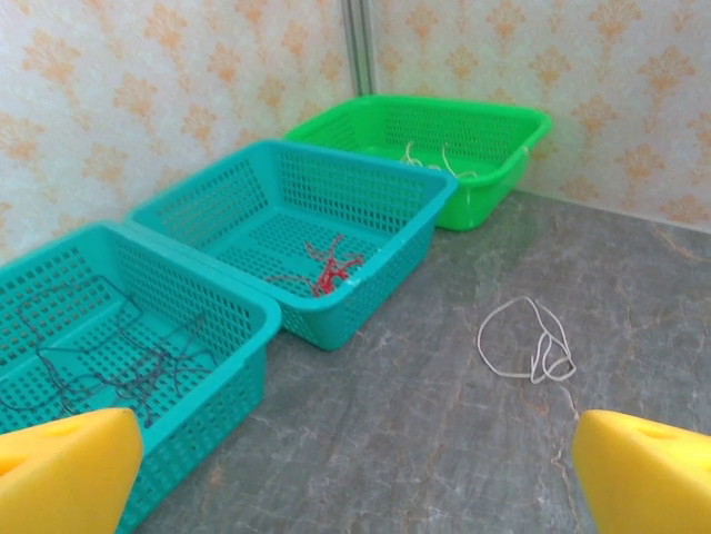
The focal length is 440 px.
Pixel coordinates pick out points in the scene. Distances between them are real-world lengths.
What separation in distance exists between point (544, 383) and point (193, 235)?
0.477 m

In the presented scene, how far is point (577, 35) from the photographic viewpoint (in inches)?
22.90

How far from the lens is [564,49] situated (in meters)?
0.600

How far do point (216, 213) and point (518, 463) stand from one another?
498 millimetres

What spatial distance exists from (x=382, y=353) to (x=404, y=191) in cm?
21.0

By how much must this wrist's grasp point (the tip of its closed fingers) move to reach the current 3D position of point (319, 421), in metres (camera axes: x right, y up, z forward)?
(-0.029, -0.104, 0.302)

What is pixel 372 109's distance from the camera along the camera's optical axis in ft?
2.676

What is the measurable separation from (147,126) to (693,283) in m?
0.676

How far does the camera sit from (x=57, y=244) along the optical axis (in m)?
0.512

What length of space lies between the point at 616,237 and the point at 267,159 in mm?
497

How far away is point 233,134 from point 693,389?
643mm

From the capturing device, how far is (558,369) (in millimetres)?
403

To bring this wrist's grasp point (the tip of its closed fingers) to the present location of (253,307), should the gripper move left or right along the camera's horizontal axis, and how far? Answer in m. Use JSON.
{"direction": "left", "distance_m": 0.085}

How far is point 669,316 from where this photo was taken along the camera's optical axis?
0.434 metres

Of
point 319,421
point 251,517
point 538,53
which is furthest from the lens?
point 538,53

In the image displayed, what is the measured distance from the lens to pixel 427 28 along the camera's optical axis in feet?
2.334

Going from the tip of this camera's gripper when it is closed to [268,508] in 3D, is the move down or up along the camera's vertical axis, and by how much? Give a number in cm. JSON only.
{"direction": "down", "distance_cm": 15.4}

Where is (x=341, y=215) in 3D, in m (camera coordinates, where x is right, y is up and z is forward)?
(-0.012, 0.076, 0.633)

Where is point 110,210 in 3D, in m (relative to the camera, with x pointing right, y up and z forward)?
(-0.313, 0.075, 0.568)

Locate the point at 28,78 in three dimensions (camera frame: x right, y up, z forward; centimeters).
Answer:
(-34.4, 20.2, 46.3)

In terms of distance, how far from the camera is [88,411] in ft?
1.427

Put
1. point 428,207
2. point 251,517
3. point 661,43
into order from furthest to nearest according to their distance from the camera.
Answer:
point 661,43, point 428,207, point 251,517

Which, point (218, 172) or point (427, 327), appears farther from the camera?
point (218, 172)

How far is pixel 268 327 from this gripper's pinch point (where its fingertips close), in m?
0.265

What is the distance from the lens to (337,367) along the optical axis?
0.441 m

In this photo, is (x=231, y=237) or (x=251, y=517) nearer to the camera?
(x=251, y=517)

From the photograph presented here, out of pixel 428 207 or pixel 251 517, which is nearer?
pixel 251 517
